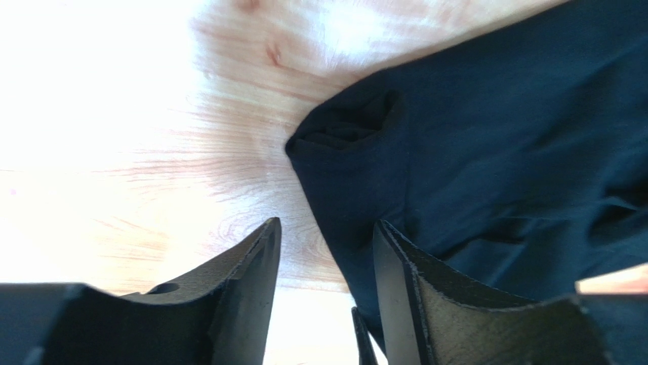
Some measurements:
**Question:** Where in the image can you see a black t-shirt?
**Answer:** 494,152

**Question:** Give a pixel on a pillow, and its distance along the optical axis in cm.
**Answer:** Pillow not found

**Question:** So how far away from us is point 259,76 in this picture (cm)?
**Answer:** 13.0 centimetres

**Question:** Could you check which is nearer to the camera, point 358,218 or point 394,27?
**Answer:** Point 394,27

